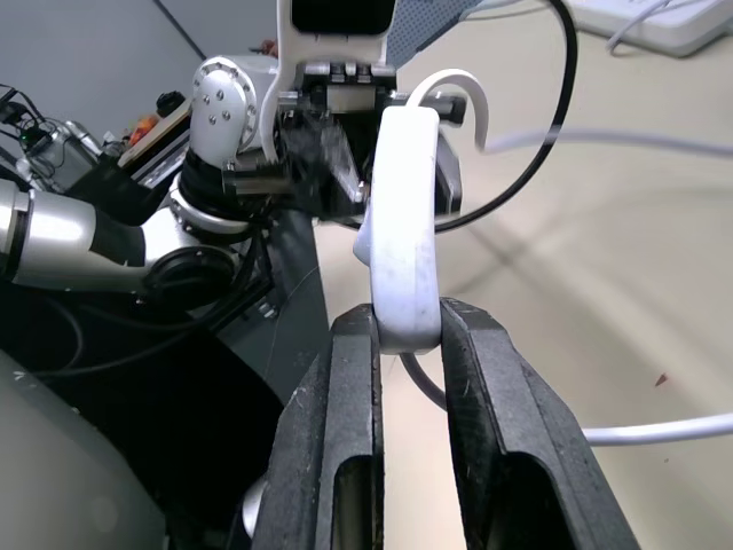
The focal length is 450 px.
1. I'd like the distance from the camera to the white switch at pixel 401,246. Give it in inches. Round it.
4 in
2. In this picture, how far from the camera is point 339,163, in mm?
178 mm
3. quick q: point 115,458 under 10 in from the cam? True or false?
False
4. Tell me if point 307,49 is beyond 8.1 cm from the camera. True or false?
True
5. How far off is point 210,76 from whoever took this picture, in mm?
274 mm
